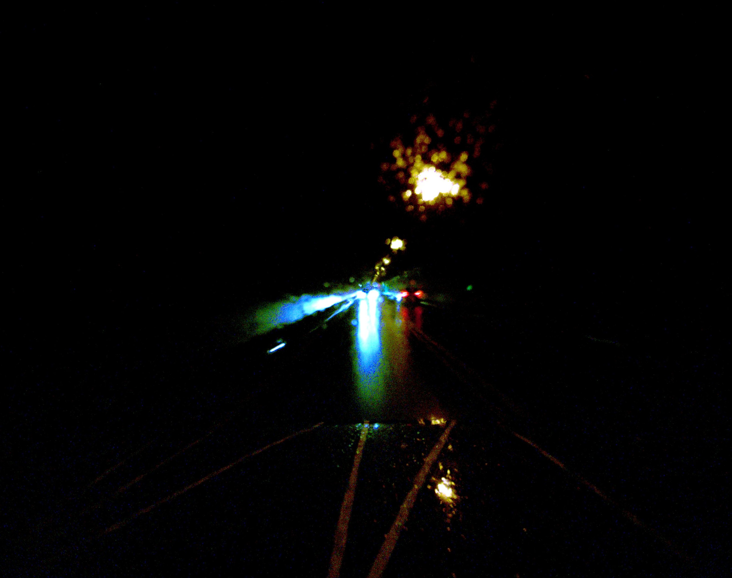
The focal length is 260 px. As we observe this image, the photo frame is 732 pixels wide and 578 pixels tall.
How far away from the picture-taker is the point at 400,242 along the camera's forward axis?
19.4 m

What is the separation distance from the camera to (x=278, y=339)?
8013mm

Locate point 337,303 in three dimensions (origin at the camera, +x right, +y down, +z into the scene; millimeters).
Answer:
(-3051, 1212, 25813)

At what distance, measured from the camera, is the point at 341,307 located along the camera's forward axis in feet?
71.4

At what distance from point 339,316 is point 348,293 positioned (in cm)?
2630

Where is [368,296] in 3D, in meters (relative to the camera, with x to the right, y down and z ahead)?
(0.16, 0.69, 37.23)

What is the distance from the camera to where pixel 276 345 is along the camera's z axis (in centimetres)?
728

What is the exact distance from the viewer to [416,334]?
8.97 m

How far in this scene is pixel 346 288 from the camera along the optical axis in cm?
3975

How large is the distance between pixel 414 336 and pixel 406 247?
15.5 meters

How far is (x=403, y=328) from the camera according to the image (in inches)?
404

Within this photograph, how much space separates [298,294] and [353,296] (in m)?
38.3

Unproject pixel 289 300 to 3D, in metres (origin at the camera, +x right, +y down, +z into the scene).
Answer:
(-3.40, 0.37, 11.26)

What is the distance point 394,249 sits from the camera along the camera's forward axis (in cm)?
2239

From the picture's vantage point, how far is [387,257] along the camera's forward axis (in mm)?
27939
